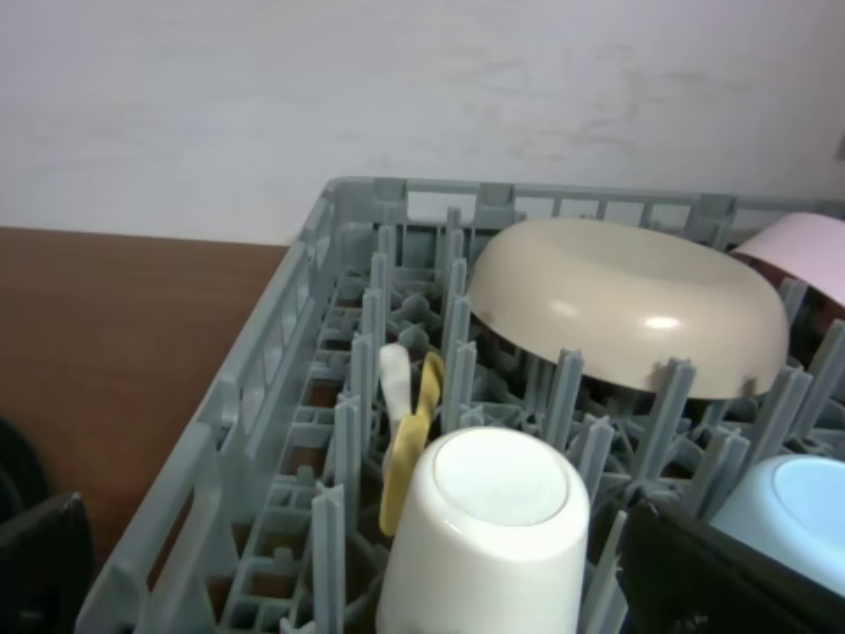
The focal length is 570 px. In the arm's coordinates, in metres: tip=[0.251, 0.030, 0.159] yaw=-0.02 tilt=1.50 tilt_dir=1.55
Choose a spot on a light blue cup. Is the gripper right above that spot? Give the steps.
Light blue cup: pixel (833, 520)
Where the gripper would land: below the image
Offset right in the image: about 0.148 m
Offset up in the image: about 0.058 m
Image right, in the arm's axes = (cos(yaw), sin(yaw)) = (cos(-0.02), sin(-0.02)) = (1.000, -0.020)
Image up, in the arm's axes = (-sin(yaw), cos(yaw)) = (0.020, 1.000)
Move = offset right * image right + offset up * image up = 0.148 * (1.000, -0.020) + 0.058 * (0.020, 1.000) = (0.149, 0.055) m
Target = tip + move = (0.251, 0.030) + (0.149, 0.055) = (0.400, 0.085) m
Distance to move = sqrt(0.149^2 + 0.055^2) = 0.159 m
Lined up (within 0.02 m)? 0.159 >= 0.02, so no
